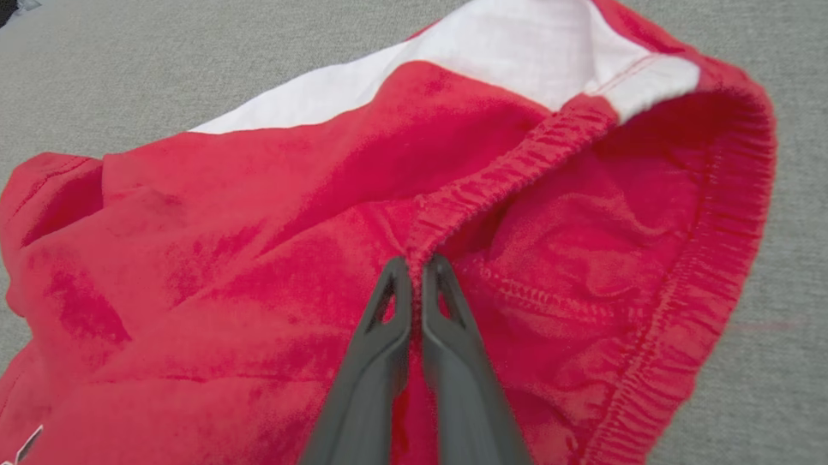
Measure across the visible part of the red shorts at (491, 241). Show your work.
Physical span ≈ 25.2 cm
Endpoints: (1, 243), (759, 240)
Apparent span = √((759 − 1)² + (243 − 240)²) = 758 px
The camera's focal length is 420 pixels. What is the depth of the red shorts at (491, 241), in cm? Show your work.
Distance from the camera = focal length × physical span ÷ apparent span = 420 × 25.2 ÷ 758 = 14.0 cm
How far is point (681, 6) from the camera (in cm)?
16.3
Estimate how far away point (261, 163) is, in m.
0.168
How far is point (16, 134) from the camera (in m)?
0.284
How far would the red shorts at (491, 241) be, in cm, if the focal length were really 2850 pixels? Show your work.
Distance from the camera = focal length × physical span ÷ apparent span = 2850 × 25.2 ÷ 758 = 94.7 cm
